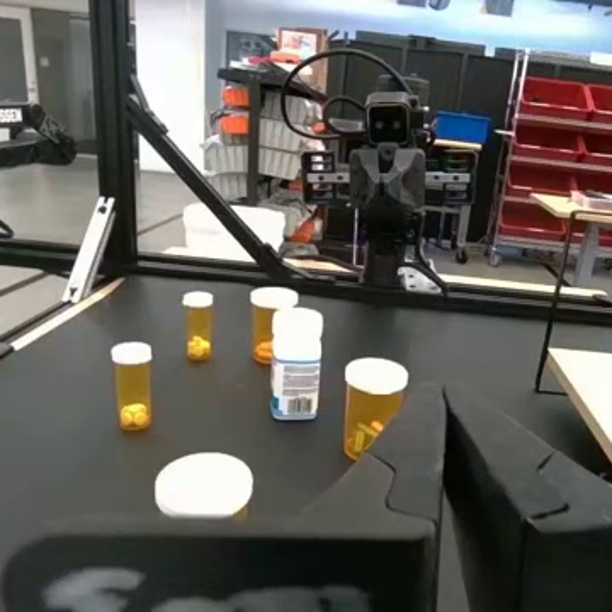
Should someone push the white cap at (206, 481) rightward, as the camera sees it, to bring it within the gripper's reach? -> yes
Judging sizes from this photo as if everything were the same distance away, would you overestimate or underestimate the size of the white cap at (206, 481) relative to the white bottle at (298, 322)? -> overestimate
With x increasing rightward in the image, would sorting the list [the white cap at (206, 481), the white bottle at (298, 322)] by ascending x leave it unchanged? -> yes
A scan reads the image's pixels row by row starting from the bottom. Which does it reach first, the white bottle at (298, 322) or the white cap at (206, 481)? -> the white cap
